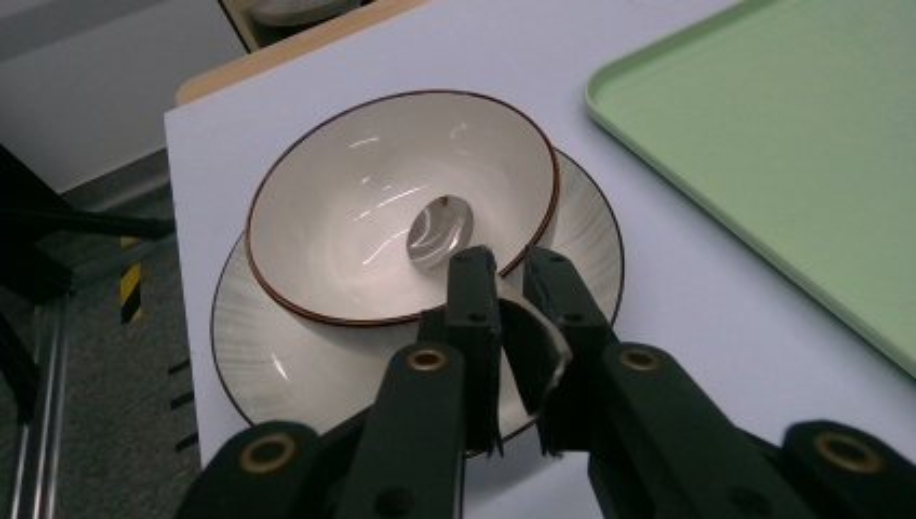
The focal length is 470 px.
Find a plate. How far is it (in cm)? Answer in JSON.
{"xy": [301, 366], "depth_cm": 19.6}
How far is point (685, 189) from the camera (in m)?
0.227
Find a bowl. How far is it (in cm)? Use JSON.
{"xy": [422, 145], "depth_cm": 20.8}
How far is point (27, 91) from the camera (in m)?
1.112
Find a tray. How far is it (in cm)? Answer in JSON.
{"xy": [761, 104], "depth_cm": 26.1}
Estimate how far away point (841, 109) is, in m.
0.248
